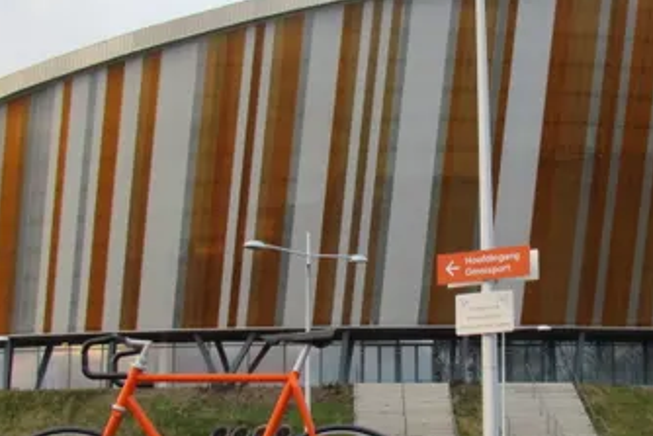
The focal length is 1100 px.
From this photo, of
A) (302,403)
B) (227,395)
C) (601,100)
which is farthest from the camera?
(601,100)

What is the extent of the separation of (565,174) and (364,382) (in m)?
13.4

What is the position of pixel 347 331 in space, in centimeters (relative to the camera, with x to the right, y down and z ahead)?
(98, 526, 5108)

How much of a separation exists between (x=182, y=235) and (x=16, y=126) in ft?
37.6

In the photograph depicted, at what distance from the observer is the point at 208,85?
53080 mm

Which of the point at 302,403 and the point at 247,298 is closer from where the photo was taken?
the point at 302,403

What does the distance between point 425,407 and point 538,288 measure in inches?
312

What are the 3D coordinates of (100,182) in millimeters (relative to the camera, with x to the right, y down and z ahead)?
(-10928, -1677, 55382)

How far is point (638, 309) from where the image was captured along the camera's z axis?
49870 millimetres

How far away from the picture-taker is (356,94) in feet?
167

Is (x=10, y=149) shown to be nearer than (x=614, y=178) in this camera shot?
No

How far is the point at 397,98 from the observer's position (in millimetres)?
50386

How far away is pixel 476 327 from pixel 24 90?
5116 cm

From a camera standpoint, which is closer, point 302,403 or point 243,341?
point 302,403

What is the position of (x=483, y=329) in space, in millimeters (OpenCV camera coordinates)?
(1391, 983, 9617)

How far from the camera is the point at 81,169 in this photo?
56.0 m

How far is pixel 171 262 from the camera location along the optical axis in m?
53.6

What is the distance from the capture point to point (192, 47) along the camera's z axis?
53523mm

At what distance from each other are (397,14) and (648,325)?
60.2ft

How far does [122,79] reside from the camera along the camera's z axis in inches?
2174

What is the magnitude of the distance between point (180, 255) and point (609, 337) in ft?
68.0

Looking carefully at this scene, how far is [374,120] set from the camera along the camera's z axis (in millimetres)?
50570

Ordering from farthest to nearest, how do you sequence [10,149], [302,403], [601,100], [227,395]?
[10,149], [601,100], [227,395], [302,403]
